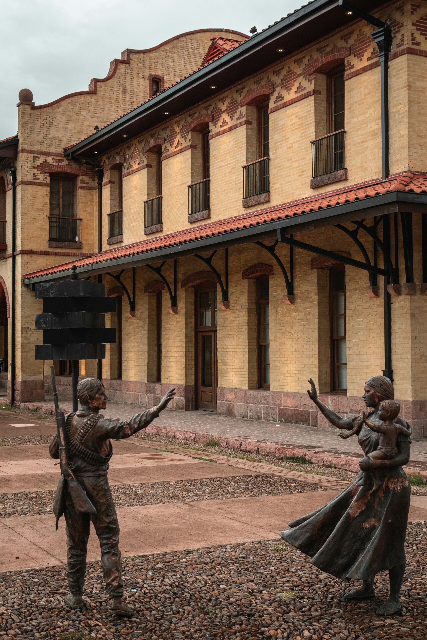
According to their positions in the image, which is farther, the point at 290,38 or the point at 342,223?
the point at 290,38

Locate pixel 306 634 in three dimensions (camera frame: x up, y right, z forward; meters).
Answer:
(-1.91, 0.56, 4.39)

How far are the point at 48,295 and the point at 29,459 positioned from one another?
5.40 m

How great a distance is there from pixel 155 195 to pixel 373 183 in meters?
9.92

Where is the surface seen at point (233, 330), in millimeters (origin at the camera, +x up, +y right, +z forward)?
(-254, 473, 17344)

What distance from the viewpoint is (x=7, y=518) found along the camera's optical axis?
755 cm

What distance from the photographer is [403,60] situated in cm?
1266

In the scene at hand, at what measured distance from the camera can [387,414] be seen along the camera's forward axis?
4645 mm

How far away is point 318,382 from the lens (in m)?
14.6

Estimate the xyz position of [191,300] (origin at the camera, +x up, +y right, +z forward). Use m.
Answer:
(0.53, -0.59, 19.47)

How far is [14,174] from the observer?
949 inches

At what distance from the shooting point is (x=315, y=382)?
15.3 meters

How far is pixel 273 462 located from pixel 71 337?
5.07m

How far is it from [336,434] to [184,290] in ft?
23.5

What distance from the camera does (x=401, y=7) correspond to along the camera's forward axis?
12.7 m

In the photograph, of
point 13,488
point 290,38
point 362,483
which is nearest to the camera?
point 362,483

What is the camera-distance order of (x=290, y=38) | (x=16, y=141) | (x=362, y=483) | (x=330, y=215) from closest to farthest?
(x=362, y=483) → (x=330, y=215) → (x=290, y=38) → (x=16, y=141)

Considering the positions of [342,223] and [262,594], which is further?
[342,223]

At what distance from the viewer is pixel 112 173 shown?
23984mm

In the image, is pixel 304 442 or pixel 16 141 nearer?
pixel 304 442

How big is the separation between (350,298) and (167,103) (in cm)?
847

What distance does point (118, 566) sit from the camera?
15.5ft

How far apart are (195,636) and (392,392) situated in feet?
6.48
